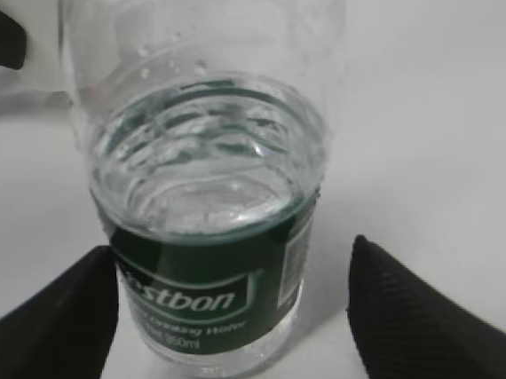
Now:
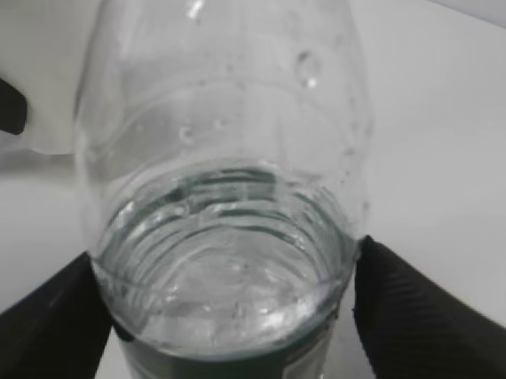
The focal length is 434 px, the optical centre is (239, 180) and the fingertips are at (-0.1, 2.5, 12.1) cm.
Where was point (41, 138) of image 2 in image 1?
[40, 75]
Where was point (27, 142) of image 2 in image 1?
[26, 82]
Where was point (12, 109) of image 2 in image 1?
[12, 44]
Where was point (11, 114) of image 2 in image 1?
[10, 50]
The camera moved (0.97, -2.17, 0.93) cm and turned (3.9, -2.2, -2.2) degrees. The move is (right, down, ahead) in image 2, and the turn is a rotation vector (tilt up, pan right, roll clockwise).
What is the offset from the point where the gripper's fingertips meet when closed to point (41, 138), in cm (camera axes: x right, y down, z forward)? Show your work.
Match in image 1: (40, 75)
Lens distortion: small
With the camera's turn undone = (40, 75) rotated by (-3.9, 2.2, 2.2) degrees = (66, 100)
Shift in y = 100 - 138 = -38 px
Pixels from centre = 100 - 180 = -80 px
Depth = (focal length * move down - pixels from centre * move ahead) / shift = (434 * (-2.17) - (-80) * 0.93) / (-38) = (-941.78 - (-74.4)) / (-38) = -867.38 / (-38) = 22.8 cm
Right of the camera = (x - centre x) * depth / focal length = (41 - 239) * 22.8 / 434 = -10.4 cm
Down from the camera = (y - centre y) * depth / focal length = (138 - 180) * 22.8 / 434 = -2.2 cm
Offset = (right, down, depth) - fingertips = (-10.4, -2.2, 22.8) - (-0.1, 2.5, 12.1) = (-10.3, -4.7, 10.7) cm
Would closing now pinch that exact spot? no
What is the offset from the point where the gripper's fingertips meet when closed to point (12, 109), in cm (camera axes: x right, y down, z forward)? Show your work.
Match in image 1: (12, 44)
Lens distortion: small
With the camera's turn undone = (12, 44) rotated by (-3.9, 2.2, 2.2) degrees = (41, 70)
Shift in y = 70 - 109 = -39 px
Pixels from centre = 70 - 180 = -110 px
Depth = (focal length * move down - pixels from centre * move ahead) / shift = (434 * (-2.17) - (-110) * 0.93) / (-39) = (-941.78 - (-102.3)) / (-39) = -839.48 / (-39) = 21.5 cm
Right of the camera = (x - centre x) * depth / focal length = (12 - 239) * 21.5 / 434 = -11.2 cm
Down from the camera = (y - centre y) * depth / focal length = (109 - 180) * 21.5 / 434 = -3.5 cm
Offset = (right, down, depth) - fingertips = (-11.2, -3.5, 21.5) - (-0.1, 2.5, 12.1) = (-11.1, -6.0, 9.4) cm
Would closing now pinch that exact spot? no
